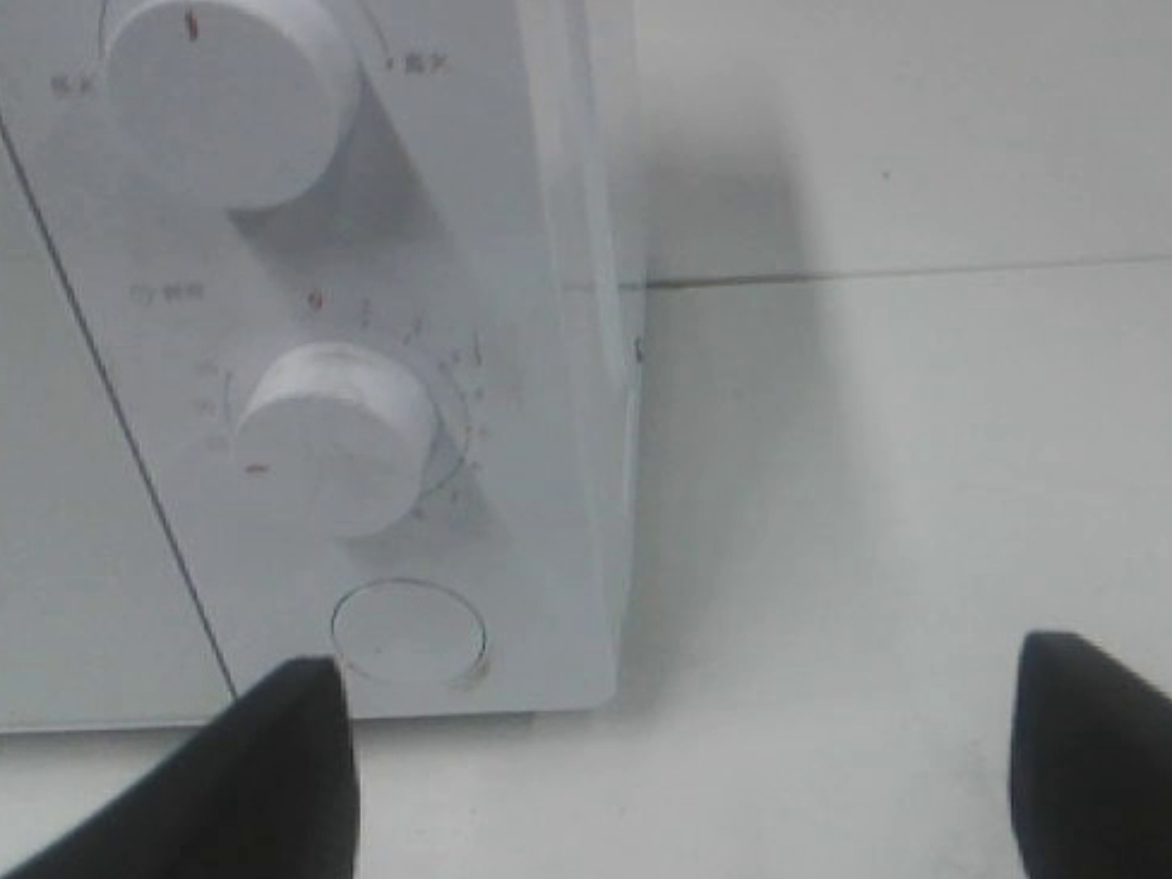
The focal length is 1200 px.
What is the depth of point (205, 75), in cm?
18.9
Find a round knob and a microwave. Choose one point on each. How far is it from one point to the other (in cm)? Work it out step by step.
Round knob: pixel (337, 426), depth ≈ 22.6 cm
Microwave: pixel (267, 226), depth ≈ 22.1 cm
Gap in the image plane ≈ 3.8 cm
Depth gap = 22.6 - 22.1 = 0.5 cm
Straight-line distance = sqrt(gap in the image plane^2 + depth gap^2) = sqrt(3.8^2 + 0.5^2) = 3.8 cm
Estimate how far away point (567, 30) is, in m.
0.249
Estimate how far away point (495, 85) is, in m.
0.205
